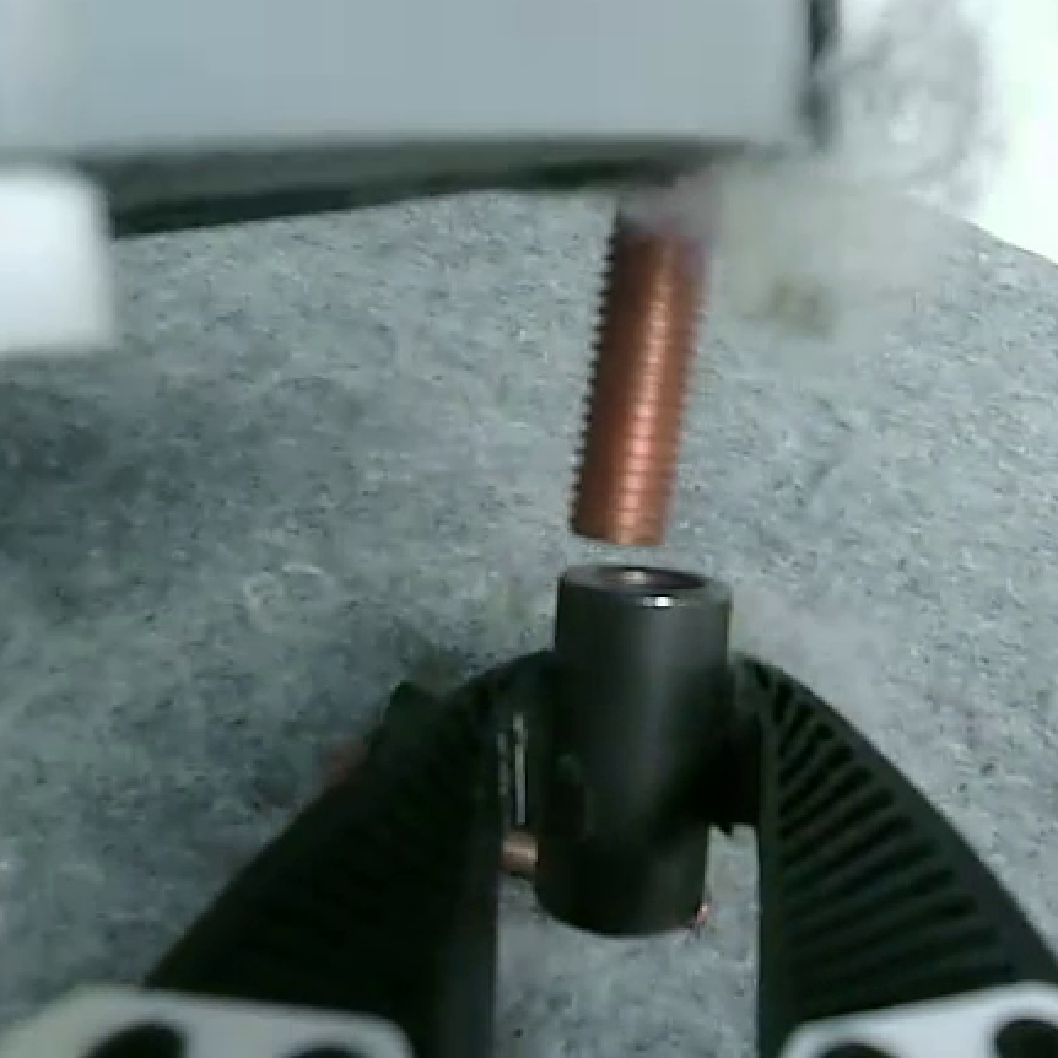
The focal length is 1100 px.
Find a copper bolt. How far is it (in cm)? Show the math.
Position in the image: (651, 303)
Edges: (616, 543), (662, 233)
Apparent size = sqrt((662 - 616)^2 + (543 - 233)^2) = 313 px
True size: about 2.7 cm
Depth = focal length * true size / apparent size = 1100 * 2.7 / 313 = 9.5 cm
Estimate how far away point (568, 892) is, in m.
0.119
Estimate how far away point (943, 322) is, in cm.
38.8
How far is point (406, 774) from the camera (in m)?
0.101
